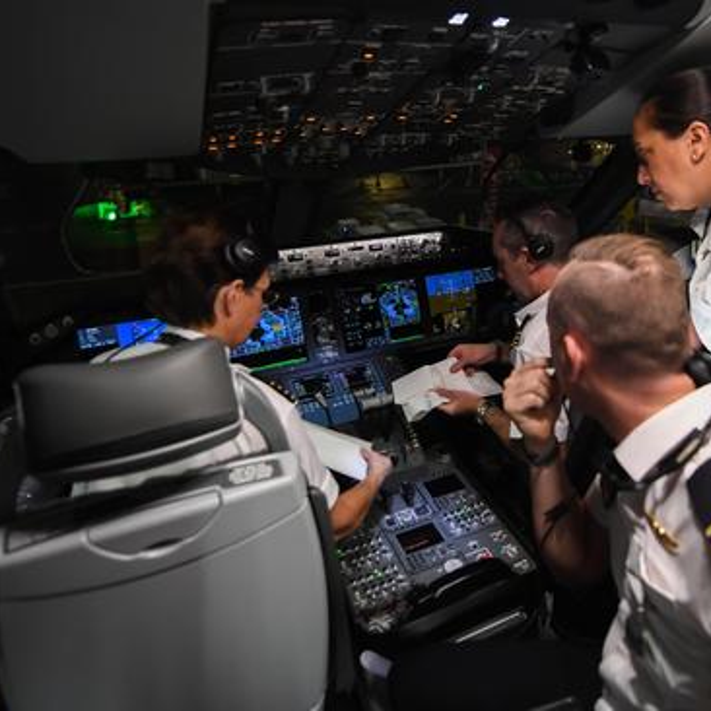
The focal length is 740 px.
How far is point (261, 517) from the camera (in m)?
0.865
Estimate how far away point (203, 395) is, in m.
0.808
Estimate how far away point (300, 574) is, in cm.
93.0
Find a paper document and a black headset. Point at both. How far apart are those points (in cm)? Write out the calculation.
Paper document: pixel (434, 379), depth ≈ 170.6 cm
Black headset: pixel (675, 453), depth ≈ 81.3 cm
Gap in the image plane ≈ 29.7 cm
Depth gap = 170.6 - 81.3 = 89.3 cm
Straight-line distance = √(gap in the image plane² + depth gap²) = √(29.7² + 89.3²) = 94.1 cm
